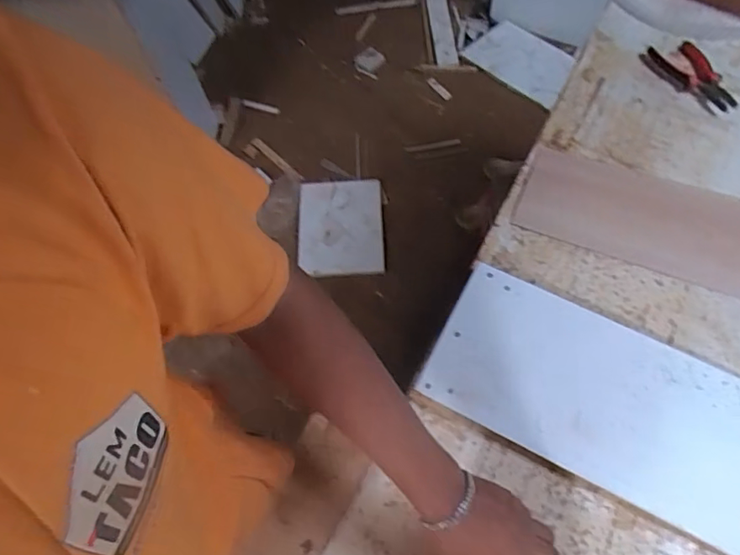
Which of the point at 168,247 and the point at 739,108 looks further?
the point at 739,108

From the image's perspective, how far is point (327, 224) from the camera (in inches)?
67.94

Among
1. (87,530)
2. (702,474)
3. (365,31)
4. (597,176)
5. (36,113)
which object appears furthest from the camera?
(365,31)

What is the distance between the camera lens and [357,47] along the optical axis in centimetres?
203.9

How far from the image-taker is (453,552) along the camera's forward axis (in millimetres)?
482

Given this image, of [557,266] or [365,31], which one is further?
[365,31]

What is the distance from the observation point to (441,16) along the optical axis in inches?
86.54

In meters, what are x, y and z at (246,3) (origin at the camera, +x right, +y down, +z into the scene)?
(-0.535, -1.189, 2.308)

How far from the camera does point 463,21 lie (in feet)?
6.968

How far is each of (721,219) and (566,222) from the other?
20.7 cm

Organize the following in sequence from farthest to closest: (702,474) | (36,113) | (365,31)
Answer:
(365,31) > (702,474) > (36,113)

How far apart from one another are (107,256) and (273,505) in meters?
0.451

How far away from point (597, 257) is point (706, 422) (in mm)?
237

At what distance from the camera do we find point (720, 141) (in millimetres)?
797

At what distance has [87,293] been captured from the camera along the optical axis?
8.66 inches

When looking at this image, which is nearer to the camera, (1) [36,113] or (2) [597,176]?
(1) [36,113]

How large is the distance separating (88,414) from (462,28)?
2.241 meters

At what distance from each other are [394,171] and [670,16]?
1.077 metres

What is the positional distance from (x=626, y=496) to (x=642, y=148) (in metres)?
0.507

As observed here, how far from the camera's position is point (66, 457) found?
0.225 metres

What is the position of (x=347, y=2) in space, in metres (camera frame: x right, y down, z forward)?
(-0.096, -1.185, 2.294)

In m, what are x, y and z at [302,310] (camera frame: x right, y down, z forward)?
(-0.054, 0.027, 0.425)

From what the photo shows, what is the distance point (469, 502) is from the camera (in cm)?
48.3
